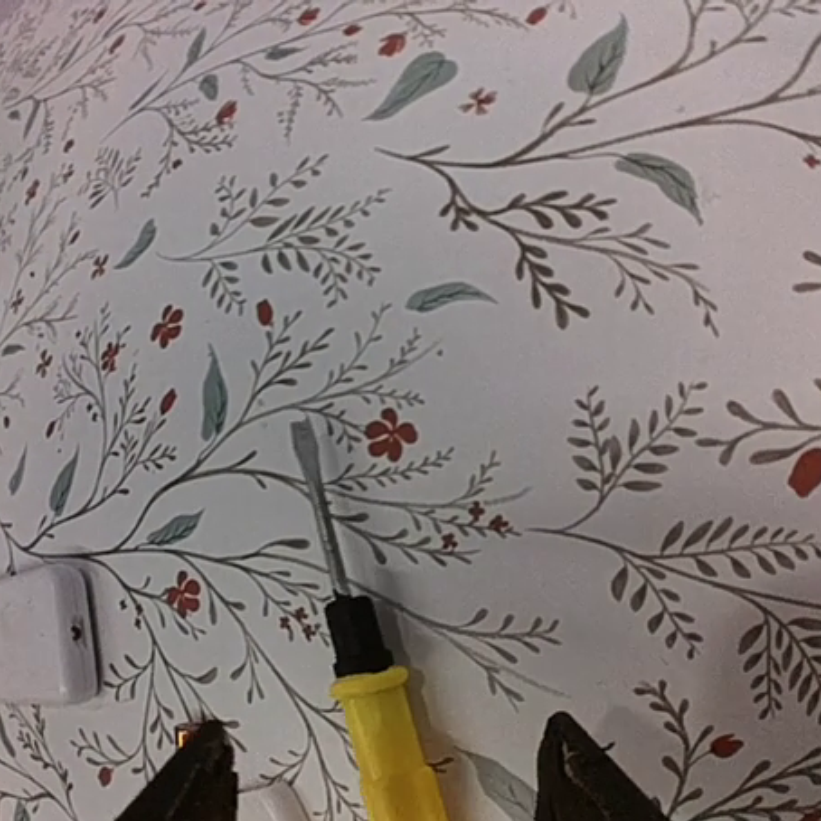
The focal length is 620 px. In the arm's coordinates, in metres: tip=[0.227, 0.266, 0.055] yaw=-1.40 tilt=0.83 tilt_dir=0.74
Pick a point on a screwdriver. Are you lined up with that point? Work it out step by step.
Screwdriver: pixel (400, 785)
Going straight down, the gripper lands at: (490, 693)
Error right in the image ≈ -0.017 m
Error up in the image ≈ -0.021 m
Image right, in the arm's axes = (cos(yaw), sin(yaw)) = (cos(-1.40), sin(-1.40)) = (0.170, -0.985)
Image up, in the arm's axes = (-sin(yaw), cos(yaw)) = (0.985, 0.170)
Move = error right × image right + error up × image up = -0.017 × (0.170, -0.985) + (-0.021) × (0.985, 0.170) = (-0.024, 0.013) m
Goal = tip + move = (0.227, 0.266) + (-0.024, 0.013) = (0.203, 0.279) m
Length of the move = √((-0.024)² + 0.013²) = 0.027 m
Lined up (within 0.02 m)? 0.027 ≥ 0.02, so no
